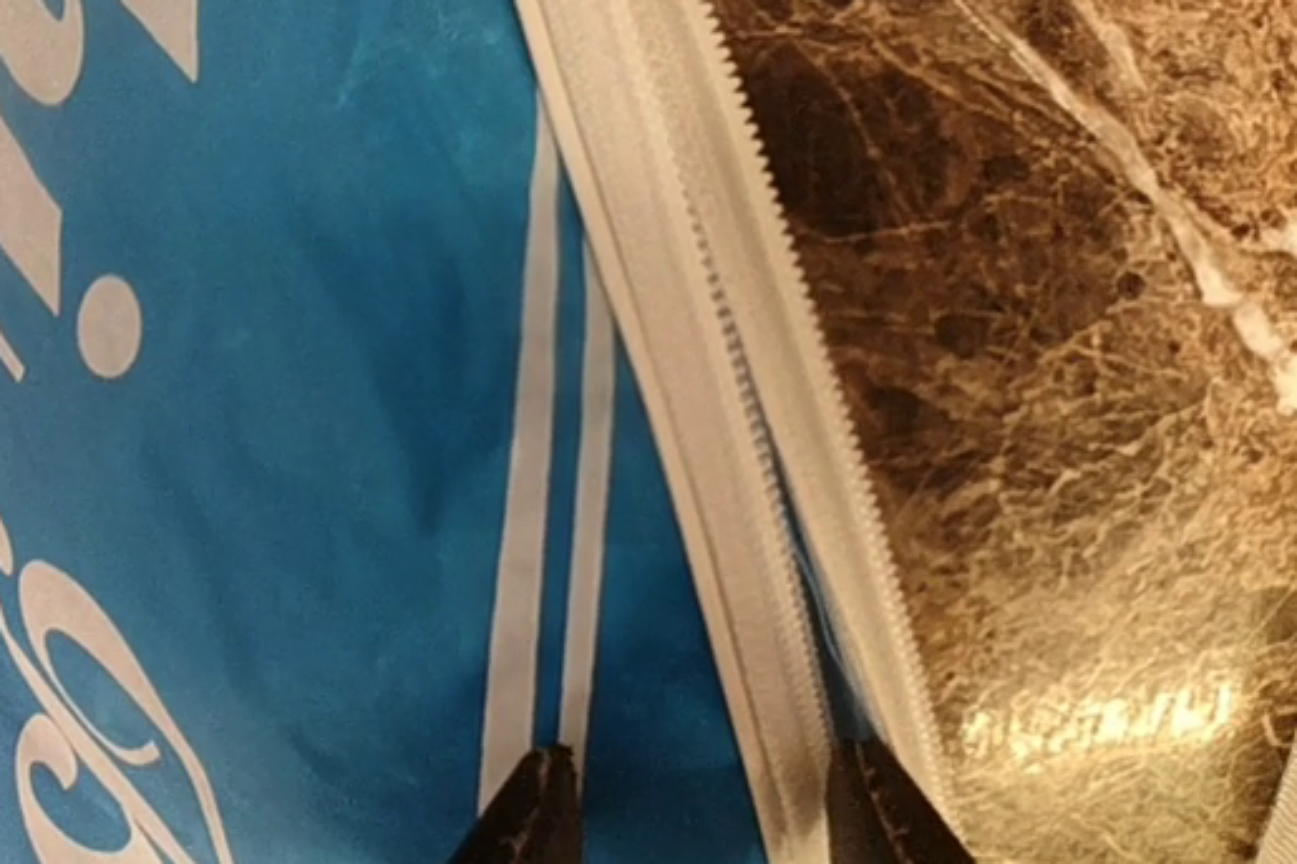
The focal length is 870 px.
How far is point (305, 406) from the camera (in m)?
0.098
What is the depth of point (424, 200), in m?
0.093
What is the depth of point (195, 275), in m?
0.098
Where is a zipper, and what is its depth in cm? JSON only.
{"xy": [666, 164], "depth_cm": 8.9}
